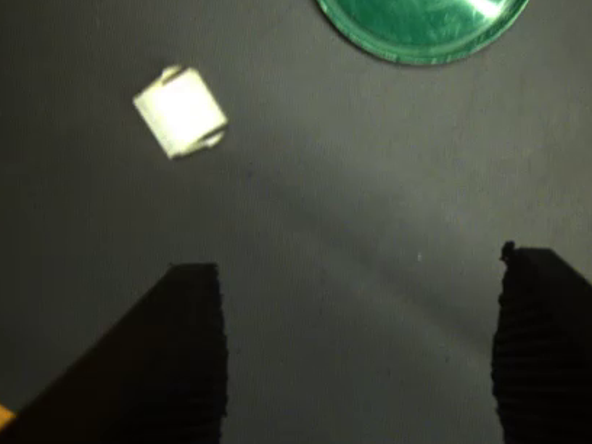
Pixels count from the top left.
What distance separates the point at (x=396, y=22) from the camera, in mm? Answer in JSON.
Answer: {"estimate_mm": 263}
What's the depth of the point at (x=517, y=35) in this frame, in mm? Answer in JSON.
Answer: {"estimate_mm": 263}
I want to know how far the point at (x=215, y=199) is from the camera. Answer in mm. Answer in JSON.
Answer: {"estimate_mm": 275}
Checking: how far is the point at (x=539, y=55) from my camera right now, in mm? Answer in JSON.
Answer: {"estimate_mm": 264}
Say the depth of the point at (x=524, y=222). Answer in mm. Answer in JSON.
Answer: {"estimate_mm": 272}
Please report the distance between the lens and the point at (x=229, y=18). Answer in mm. Answer in JSON.
Answer: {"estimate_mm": 267}
